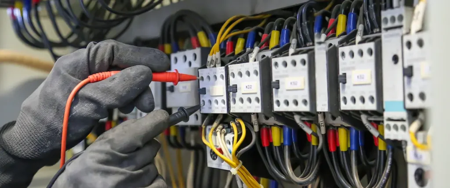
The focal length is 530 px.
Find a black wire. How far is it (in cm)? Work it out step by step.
Location: (273, 166)
Edge pixels: (258, 142), (284, 180)
Size in the image = sqrt((284 - 258)**2 + (180 - 142)**2) = 46 px
Real size ~ 4.5 cm
Distance = focal length * real size / size in the image = 530 * 4.5 / 46 = 51.8 cm
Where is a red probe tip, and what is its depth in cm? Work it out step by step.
Location: (172, 77)
Edge pixels: (153, 77), (197, 77)
Size in the image = 197 - 153 = 44 px
Real size ~ 4.2 cm
Distance = focal length * real size / size in the image = 530 * 4.2 / 44 = 50.6 cm
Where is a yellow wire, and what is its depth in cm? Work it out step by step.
Location: (230, 27)
Edge pixels: (209, 53), (269, 15)
Size in the image = sqrt((269 - 209)**2 + (53 - 15)**2) = 71 px
Real size ~ 7.3 cm
Distance = focal length * real size / size in the image = 530 * 7.3 / 71 = 54.5 cm
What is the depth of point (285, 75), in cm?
47.1
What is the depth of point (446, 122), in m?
0.305
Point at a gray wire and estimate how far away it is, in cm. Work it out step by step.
Location: (292, 174)
Edge pixels: (284, 157), (313, 181)
Size in the image = sqrt((313 - 284)**2 + (181 - 157)**2) = 38 px
Real size ~ 3.4 cm
Distance = focal length * real size / size in the image = 530 * 3.4 / 38 = 47.4 cm
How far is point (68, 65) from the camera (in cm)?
48.3
